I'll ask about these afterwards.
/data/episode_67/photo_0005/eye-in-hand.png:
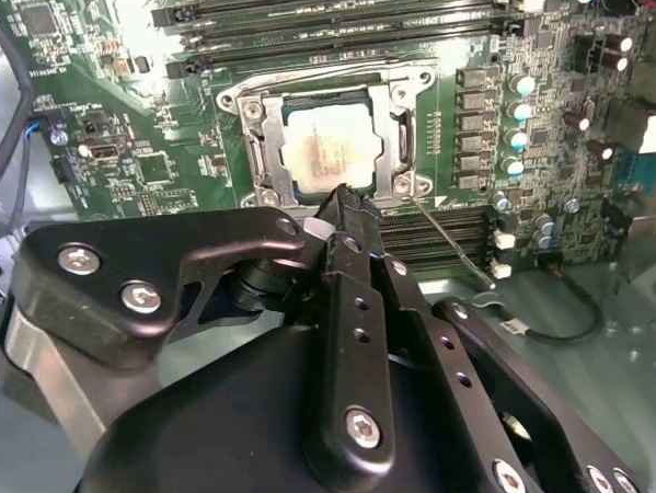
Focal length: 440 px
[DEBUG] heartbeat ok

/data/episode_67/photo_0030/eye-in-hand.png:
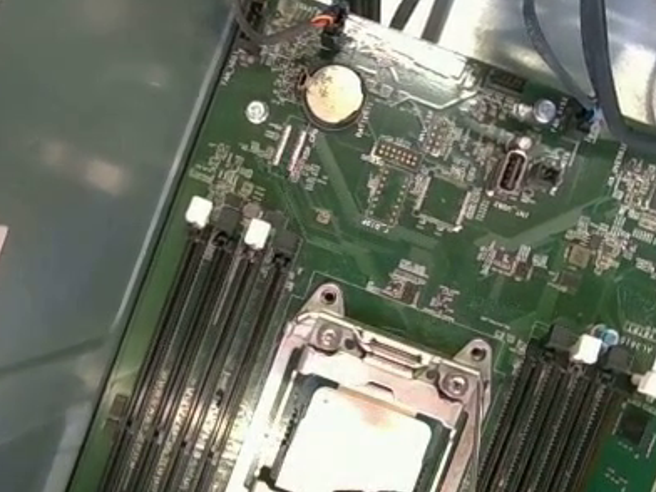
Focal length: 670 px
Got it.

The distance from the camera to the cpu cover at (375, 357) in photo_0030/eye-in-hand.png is 22.6 centimeters.
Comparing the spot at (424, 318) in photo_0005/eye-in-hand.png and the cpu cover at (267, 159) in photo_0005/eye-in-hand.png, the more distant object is the cpu cover at (267, 159) in photo_0005/eye-in-hand.png.
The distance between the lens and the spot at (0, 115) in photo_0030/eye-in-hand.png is 11.6 centimeters.
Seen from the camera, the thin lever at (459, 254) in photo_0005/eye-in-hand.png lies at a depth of 25.0 centimeters.
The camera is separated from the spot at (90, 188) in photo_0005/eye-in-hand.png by 22.7 centimeters.
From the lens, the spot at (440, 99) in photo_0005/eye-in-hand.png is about 20.7 centimeters away.
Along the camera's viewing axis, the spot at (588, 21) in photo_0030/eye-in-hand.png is 18.0 centimeters out.
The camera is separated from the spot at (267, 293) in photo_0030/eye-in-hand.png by 22.8 centimeters.
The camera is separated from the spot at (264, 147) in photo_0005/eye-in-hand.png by 21.2 centimeters.
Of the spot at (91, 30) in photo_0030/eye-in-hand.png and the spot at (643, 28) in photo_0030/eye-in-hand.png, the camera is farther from the spot at (643, 28) in photo_0030/eye-in-hand.png.
